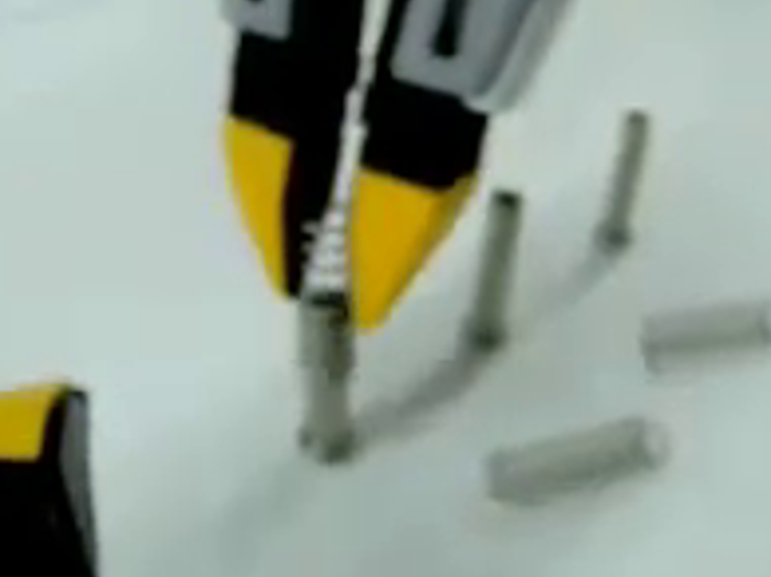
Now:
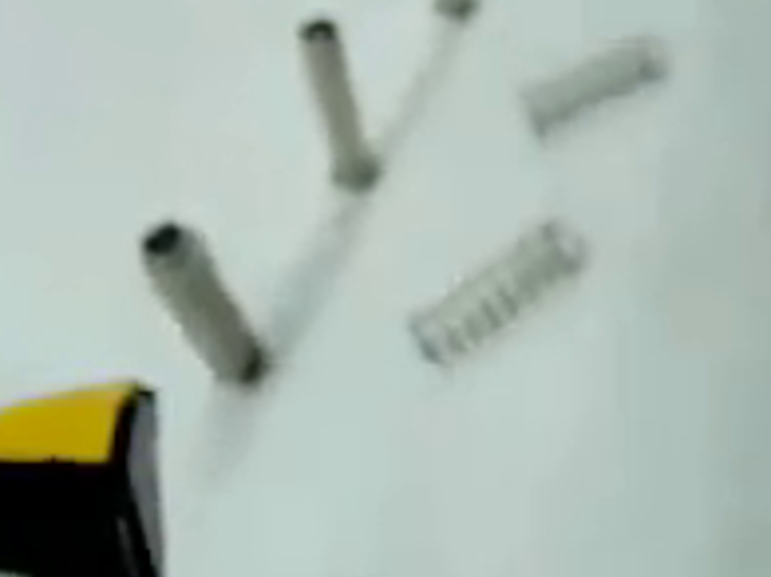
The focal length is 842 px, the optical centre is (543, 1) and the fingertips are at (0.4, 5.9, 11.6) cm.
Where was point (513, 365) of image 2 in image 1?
[576, 528]
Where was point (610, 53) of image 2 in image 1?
[736, 303]
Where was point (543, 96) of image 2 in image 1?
[666, 326]
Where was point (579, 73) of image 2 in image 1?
[703, 312]
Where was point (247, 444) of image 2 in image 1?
[311, 507]
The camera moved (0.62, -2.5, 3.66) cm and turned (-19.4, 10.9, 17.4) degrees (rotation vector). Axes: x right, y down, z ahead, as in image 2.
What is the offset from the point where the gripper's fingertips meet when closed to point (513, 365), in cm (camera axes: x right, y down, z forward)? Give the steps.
Match in image 1: (576, 528)
Lens distortion: too large to triangulate
Depth by eye: about 20.1 cm
Right of the camera: about -0.8 cm
Down from the camera: about 9.3 cm
From the fingertips = (right, down, depth) - fingertips = (-0.8, 9.3, 20.1) - (0.4, 5.9, 11.6) = (-1.2, 3.4, 8.5) cm
Between the fingers? no
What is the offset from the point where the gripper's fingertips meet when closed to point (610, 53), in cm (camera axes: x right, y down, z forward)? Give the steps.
Match in image 1: (736, 303)
Lens distortion: too large to triangulate
Depth by eye: about 28.6 cm
Right of the camera = (x - centre x) * depth / focal length = (610 - 543) * 28.6 / 842 = 2.3 cm
Down from the camera = (y - centre y) * depth / focal length = (53 - 1) * 28.6 / 842 = 1.8 cm
From the fingertips = (right, down, depth) - fingertips = (2.3, 1.8, 28.6) - (0.4, 5.9, 11.6) = (1.9, -4.1, 17.0) cm
Between the fingers? no
